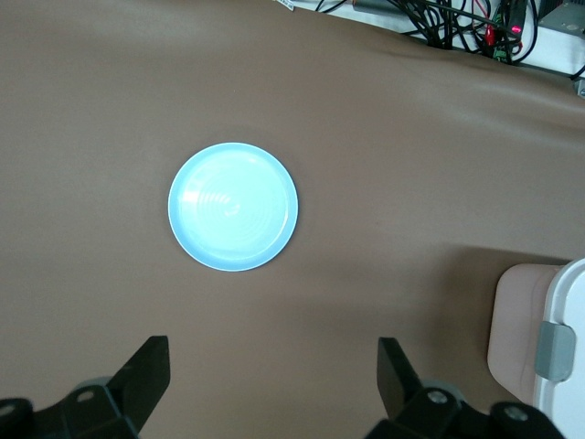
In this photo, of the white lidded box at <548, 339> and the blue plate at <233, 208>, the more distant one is the blue plate.
